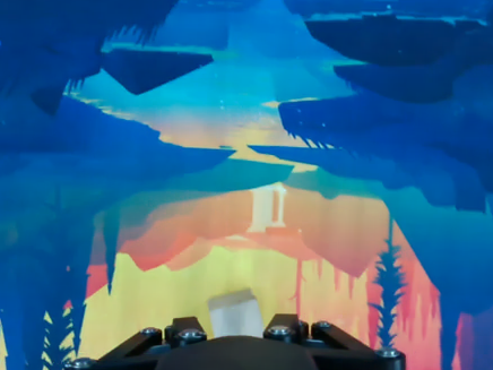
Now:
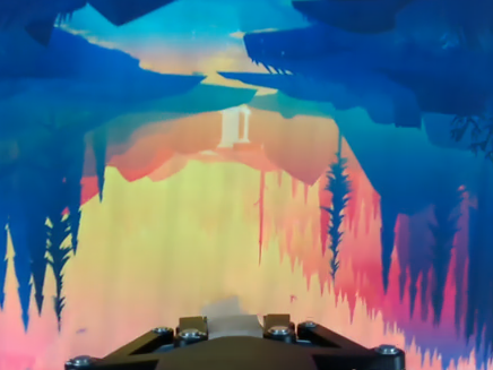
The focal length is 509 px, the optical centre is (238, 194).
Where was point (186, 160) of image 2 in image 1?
[210, 246]
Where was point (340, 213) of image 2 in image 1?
[392, 311]
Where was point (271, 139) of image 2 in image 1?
[310, 223]
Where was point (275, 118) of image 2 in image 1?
[314, 198]
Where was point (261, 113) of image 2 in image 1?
[299, 193]
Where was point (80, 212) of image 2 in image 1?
[85, 306]
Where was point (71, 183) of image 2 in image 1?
[76, 273]
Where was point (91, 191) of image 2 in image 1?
[98, 282]
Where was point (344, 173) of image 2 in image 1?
[396, 264]
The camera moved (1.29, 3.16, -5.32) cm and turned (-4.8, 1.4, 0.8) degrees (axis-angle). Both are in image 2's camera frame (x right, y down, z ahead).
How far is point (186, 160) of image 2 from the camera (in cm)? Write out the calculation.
In image 1: (210, 246)
Lens distortion: small
Corrected for the turn = (210, 246) rotated by (4.8, -1.4, -0.8) degrees = (198, 204)
Parallax in y = 204 − 160 = 44 px
Pixels from centre = 204 − 194 = 10 px
Depth = (focal length × move down − pixels from centre × move ahead) / parallax = (509 × 3.16 − 10 × (-5.32)) / 44 = (1608.44 − (-53.2)) / 44 = 1661.64 / 44 = 37.8 cm
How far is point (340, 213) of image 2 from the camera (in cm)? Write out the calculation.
In image 1: (392, 311)
Lens distortion: small
Corrected for the turn = (392, 311) rotated by (4.8, -1.4, -0.8) degrees = (378, 264)
Parallax in y = 264 − 213 = 51 px
Pixels from centre = 264 − 194 = 70 px
Depth = (focal length × move down − pixels from centre × move ahead) / parallax = (509 × 3.16 − 70 × (-5.32)) / 51 = (1608.44 − (-372.4)) / 51 = 1980.84 / 51 = 38.8 cm
